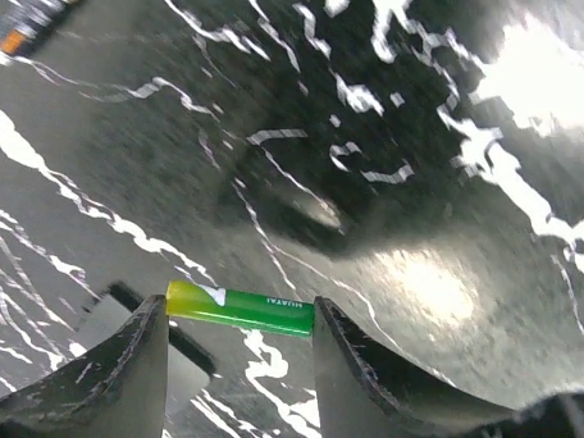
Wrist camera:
Would the surface at [565, 190] be farther from the viewpoint than the surface at [82, 401]?
Options: Yes | No
Yes
Please compute the straight-line distance between the surface at [565, 190] and the surface at [242, 153].
Options: 16 millimeters | 29 millimeters | 91 millimeters | 51 millimeters
91 millimeters
Could you figure out which of the surface at [575, 401] and the surface at [539, 264] is farther away?
Options: the surface at [539, 264] | the surface at [575, 401]
the surface at [539, 264]
Checking: how far is the surface at [174, 397] from my camera right now?
Options: 131 millimeters | 207 millimeters | 326 millimeters
207 millimeters
What's the range from the camera to the surface at [242, 153]?
Options: 324 millimeters | 226 millimeters | 158 millimeters
158 millimeters
Can you measure the surface at [82, 401] to the surface at [575, 401]?
Options: 31 millimeters | 65 millimeters
65 millimeters
How far does the surface at [163, 32] lie from the point of view of this shot?
Options: 24 millimeters | 80 millimeters | 147 millimeters | 44 millimeters
147 millimeters
